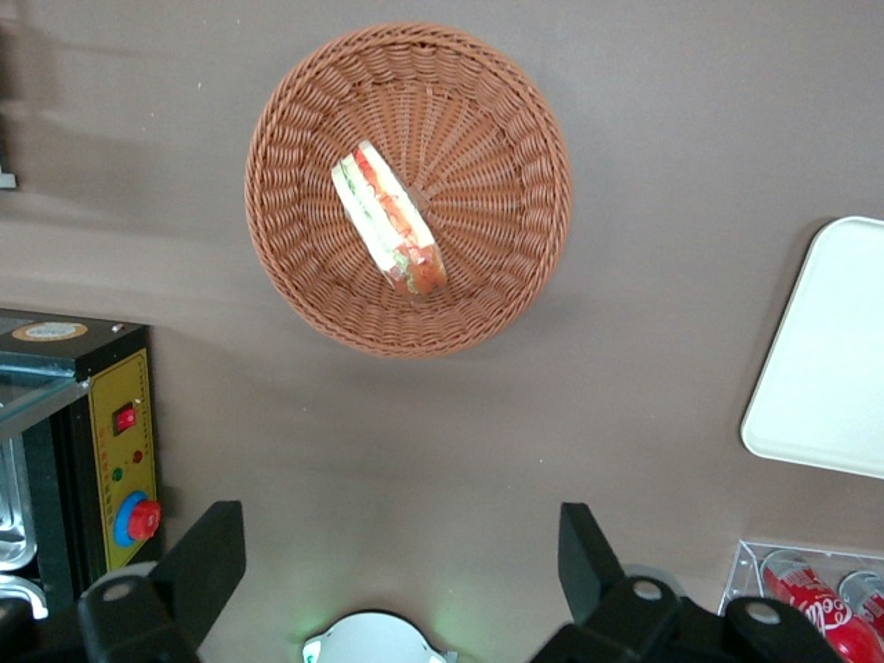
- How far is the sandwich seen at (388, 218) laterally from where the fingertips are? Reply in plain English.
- 0.032 m left.
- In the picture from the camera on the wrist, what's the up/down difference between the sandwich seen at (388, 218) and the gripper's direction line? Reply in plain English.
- The sandwich seen at (388, 218) is 0.103 m up.
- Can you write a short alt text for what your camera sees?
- A robot's open gripper over a grey surface with a wrapped sandwich in a wicker basket, a white tray, red cans in a clear bin and a black machine with a yellow control panel.
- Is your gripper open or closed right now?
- My gripper is open, with its two black fingers spread wide apart.
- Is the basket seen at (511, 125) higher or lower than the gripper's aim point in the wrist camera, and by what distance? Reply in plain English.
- Estimate: 0.190 m up.
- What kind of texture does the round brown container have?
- Woven wicker
